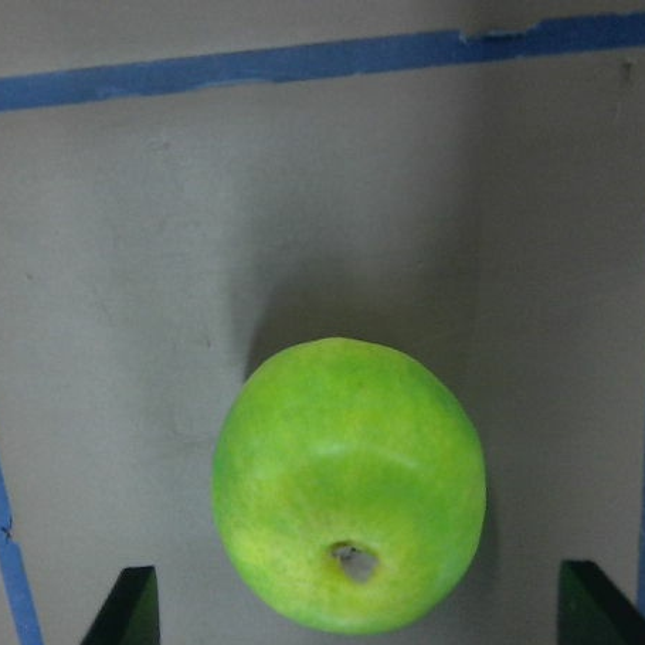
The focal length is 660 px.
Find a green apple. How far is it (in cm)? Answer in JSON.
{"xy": [348, 492], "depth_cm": 16.1}
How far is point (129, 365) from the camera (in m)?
0.228
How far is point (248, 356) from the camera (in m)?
0.224
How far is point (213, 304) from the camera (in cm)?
22.0
